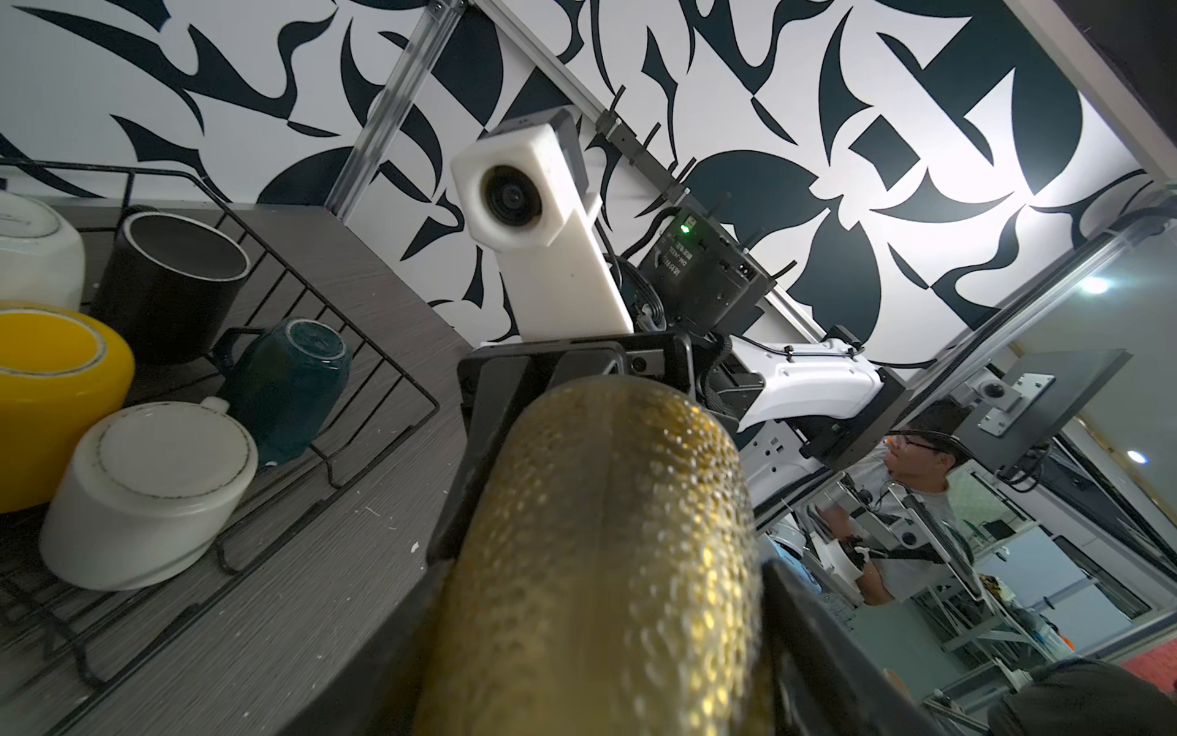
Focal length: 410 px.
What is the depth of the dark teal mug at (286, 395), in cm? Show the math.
True size ≈ 11.7 cm
Opposite edges: (276, 326), (296, 457)
Apparent size = √((296 - 276)² + (457 - 326)²) = 133 px
Depth = focal length × true size / apparent size = 410 × 11.7 / 133 = 36.1 cm
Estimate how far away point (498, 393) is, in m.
0.141
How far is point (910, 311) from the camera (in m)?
0.716
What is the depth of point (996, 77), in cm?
61.3
